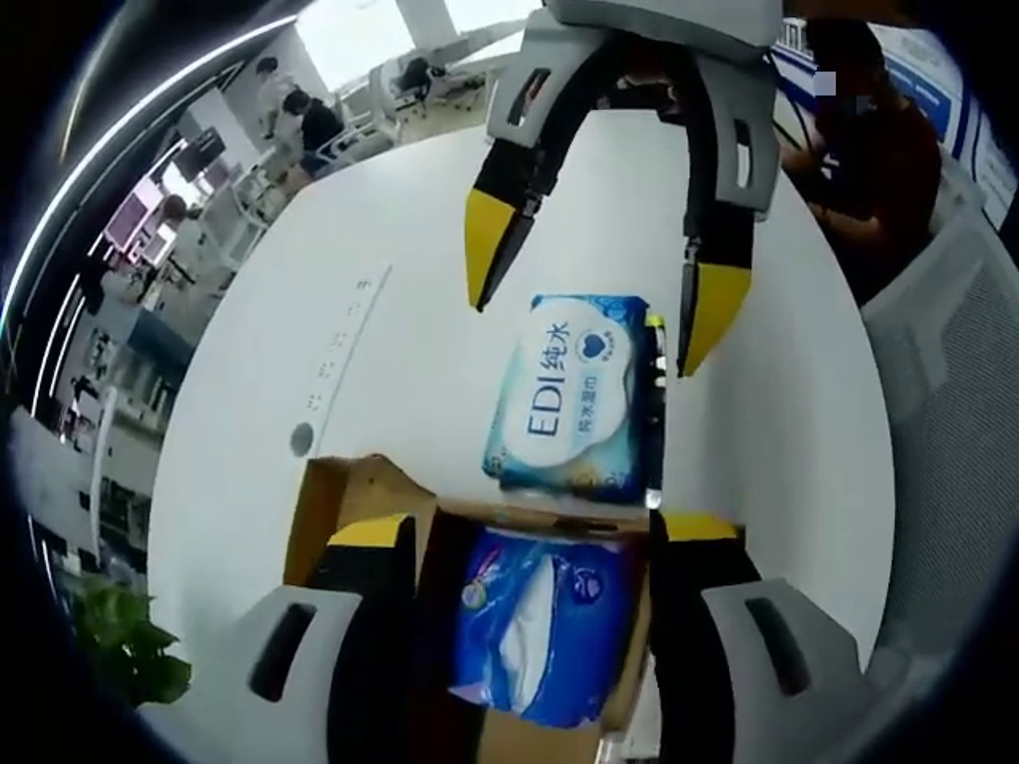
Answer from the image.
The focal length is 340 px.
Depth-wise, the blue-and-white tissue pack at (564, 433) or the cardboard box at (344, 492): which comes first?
the blue-and-white tissue pack
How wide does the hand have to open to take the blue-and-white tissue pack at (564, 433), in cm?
8.7 centimetres
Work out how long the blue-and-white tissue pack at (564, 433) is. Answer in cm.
12.6 centimetres
